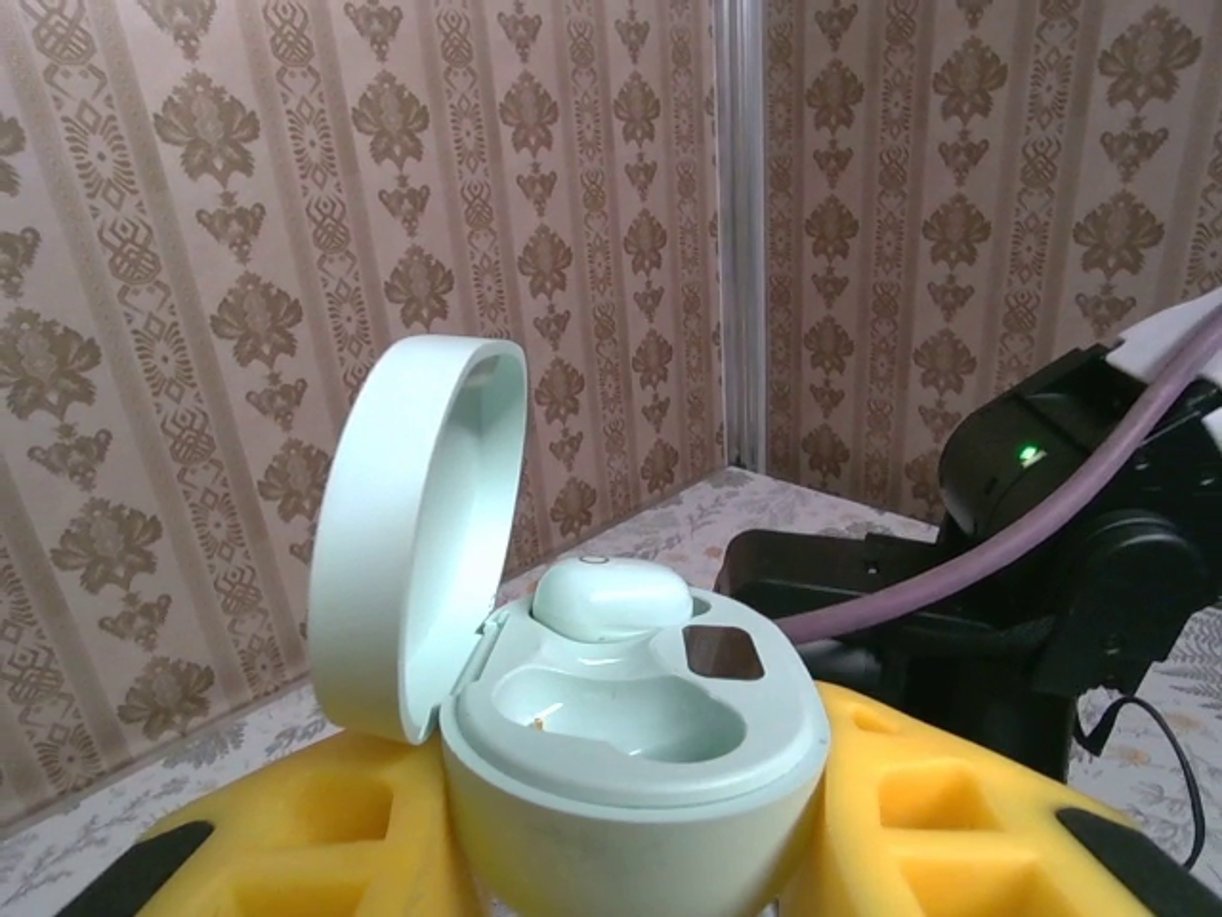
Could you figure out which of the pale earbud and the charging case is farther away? The pale earbud is further away.
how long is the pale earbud Somewhere around 2.0 cm.
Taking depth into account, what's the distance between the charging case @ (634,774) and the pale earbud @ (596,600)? Best guess: 3.1 cm.
